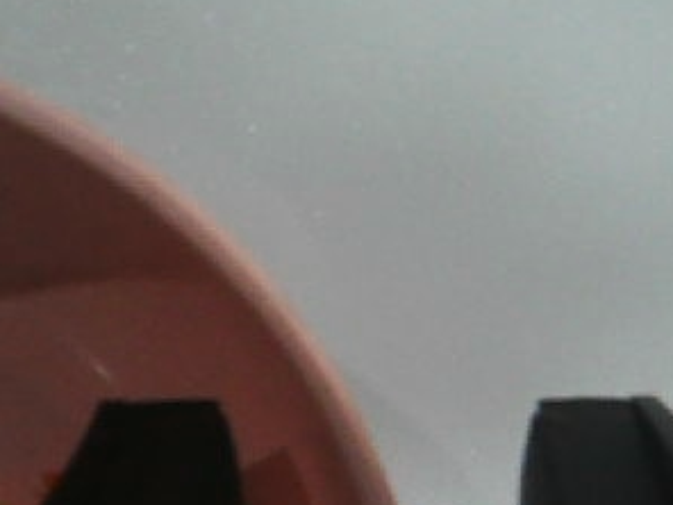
[request] Let me know how far beyond the surface at (535, 442) the surface at (496, 351) sits along the viewing direction. (Unit: centimeters)
[reply] 6.6 cm
[request] Guess how far the surface at (317, 328) is from the lens. (Unit: centimeters)
[reply] 17.0 cm
[request] Let me know the depth of the surface at (565, 246). (Unit: centimeters)
[reply] 17.0 cm
[request] Say the depth of the surface at (462, 346). (Unit: centimeters)
[reply] 17.0 cm
[request] In three-dimensional space, how far apart are the surface at (496, 351) and the surface at (319, 199) in centimeters?
[reply] 3.5 cm
[request] How far away does the surface at (590, 55) sit from the point where this was shot in centimeters?
[reply] 16.9 cm
[request] Find the distance between the surface at (319, 199) and the camera. (Unit: centimeters)
[reply] 16.8 cm
